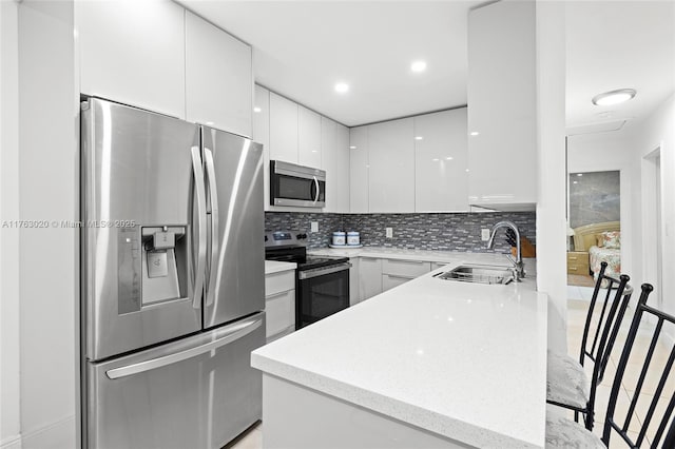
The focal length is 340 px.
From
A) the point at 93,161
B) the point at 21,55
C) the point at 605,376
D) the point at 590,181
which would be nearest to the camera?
the point at 93,161

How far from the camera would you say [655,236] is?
4.29m

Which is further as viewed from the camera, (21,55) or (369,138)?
(369,138)

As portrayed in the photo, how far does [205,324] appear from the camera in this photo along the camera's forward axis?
1.72 meters

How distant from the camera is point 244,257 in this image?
1.92 meters

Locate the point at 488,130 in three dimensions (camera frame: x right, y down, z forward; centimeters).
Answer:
(79, -49, 174)

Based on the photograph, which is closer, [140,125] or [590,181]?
[140,125]

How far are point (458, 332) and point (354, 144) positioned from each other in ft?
10.6

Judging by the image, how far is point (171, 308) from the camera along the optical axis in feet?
5.16

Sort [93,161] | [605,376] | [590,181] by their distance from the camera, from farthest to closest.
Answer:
[590,181]
[605,376]
[93,161]

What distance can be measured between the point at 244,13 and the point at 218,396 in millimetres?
2098

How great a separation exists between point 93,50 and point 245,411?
197cm

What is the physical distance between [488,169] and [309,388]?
4.67ft

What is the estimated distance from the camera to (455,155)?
338 cm

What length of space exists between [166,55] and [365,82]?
1.58m

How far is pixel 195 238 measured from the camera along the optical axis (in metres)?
1.65

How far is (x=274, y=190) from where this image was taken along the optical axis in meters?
2.87

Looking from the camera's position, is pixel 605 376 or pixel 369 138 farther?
pixel 369 138

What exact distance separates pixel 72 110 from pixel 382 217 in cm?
328

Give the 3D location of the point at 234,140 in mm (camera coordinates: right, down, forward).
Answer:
(-572, -466, 1870)

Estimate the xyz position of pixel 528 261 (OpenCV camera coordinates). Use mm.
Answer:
(1330, 260, 2336)

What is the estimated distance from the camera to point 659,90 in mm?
3178

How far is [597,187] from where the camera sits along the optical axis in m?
6.49
